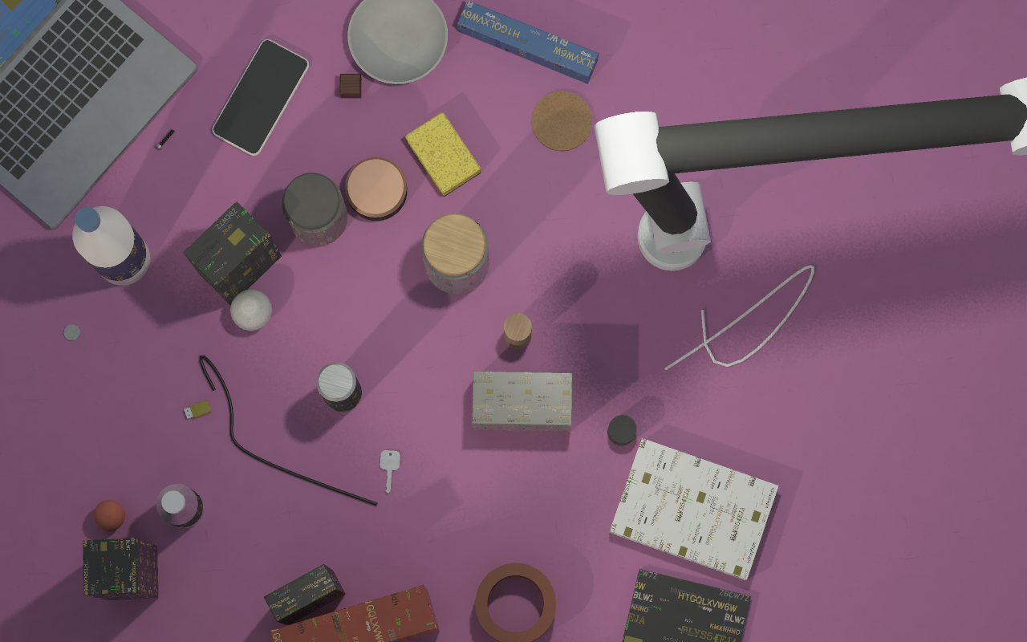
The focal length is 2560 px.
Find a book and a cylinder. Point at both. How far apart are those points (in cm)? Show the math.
Book: at (694, 509), depth ≈ 347.0 cm
Cylinder: at (517, 331), depth ≈ 344.9 cm
Difference across the image ≈ 34.0 cm
Depth difference = 347.0 - 344.9 = 2.1 cm
Total distance = √(difference across the image² + depth difference²) = √(34.0² + 2.1²) = 34.1 cm
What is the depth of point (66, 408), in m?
3.52
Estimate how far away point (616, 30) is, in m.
3.60
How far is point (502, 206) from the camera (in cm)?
355.9
